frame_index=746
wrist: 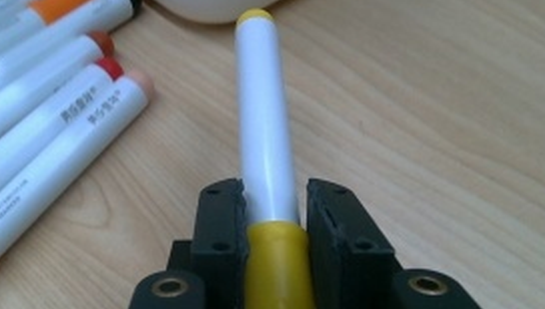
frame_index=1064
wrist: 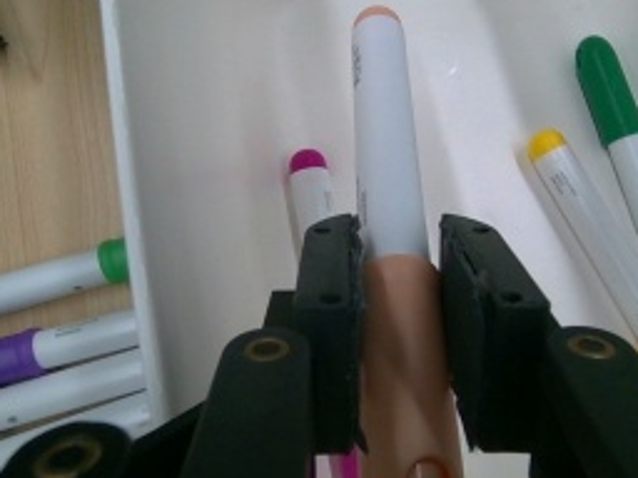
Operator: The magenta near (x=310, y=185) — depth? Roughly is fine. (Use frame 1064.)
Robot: 21 centimeters
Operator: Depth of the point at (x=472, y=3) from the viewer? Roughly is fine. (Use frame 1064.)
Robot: 23 centimeters
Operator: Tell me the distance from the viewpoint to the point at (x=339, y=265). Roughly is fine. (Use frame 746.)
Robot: 7 centimeters
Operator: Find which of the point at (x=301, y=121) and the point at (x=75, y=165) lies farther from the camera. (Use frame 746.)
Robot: the point at (x=301, y=121)
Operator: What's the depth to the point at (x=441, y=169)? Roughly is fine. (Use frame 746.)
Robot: 18 centimeters
